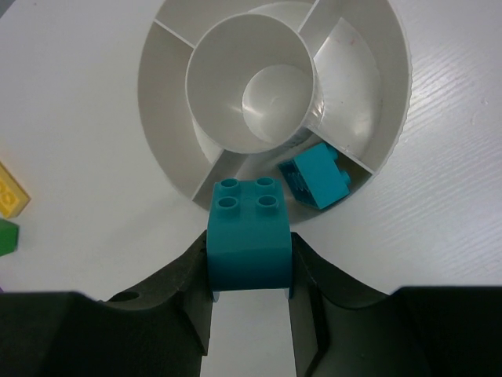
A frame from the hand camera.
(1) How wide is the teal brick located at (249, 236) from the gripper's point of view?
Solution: About 3.2 cm across.
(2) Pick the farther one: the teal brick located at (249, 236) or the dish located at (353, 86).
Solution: My answer is the dish.
